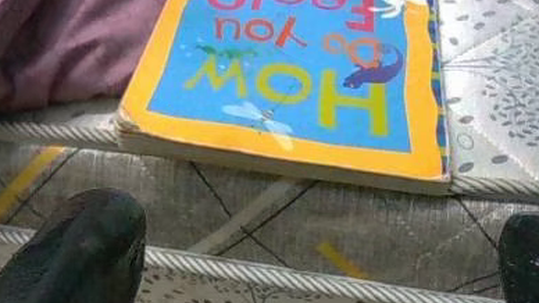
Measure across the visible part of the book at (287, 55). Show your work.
Actual span ≈ 16.6 cm
Edge pixels: (154, 31), (442, 83)
Apparent span = √((442 - 154)² + (83 - 31)²) = 293 px
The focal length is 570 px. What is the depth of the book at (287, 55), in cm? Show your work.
Depth = focal length · actual span / apparent span = 570 · 16.6 / 293 = 32.3 cm
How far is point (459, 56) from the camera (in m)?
0.342
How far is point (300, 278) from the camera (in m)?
0.322
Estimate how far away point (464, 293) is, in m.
0.303
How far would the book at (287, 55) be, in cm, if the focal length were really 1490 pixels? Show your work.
Depth = focal length · actual span / apparent span = 1490 · 16.6 / 293 = 84.4 cm
